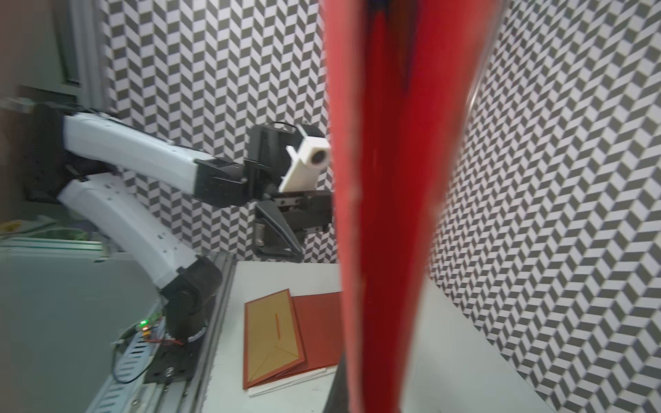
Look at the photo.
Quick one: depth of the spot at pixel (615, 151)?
17.8 in.
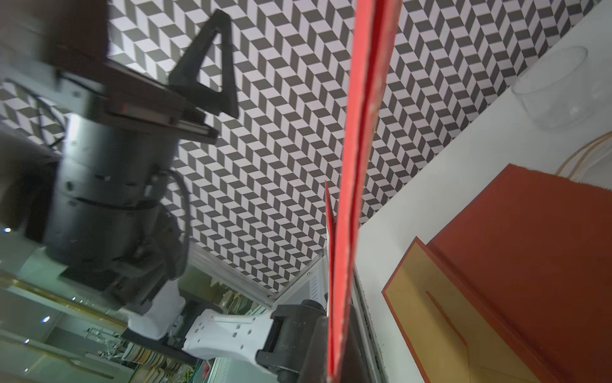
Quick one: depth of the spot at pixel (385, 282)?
13.9 in.
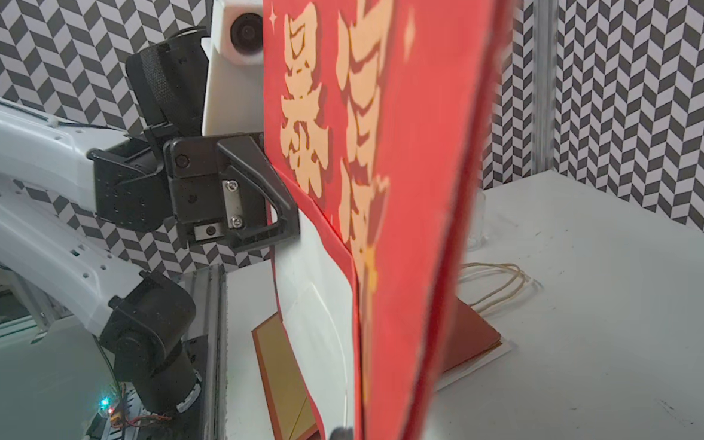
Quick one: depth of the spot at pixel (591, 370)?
17.0 in.
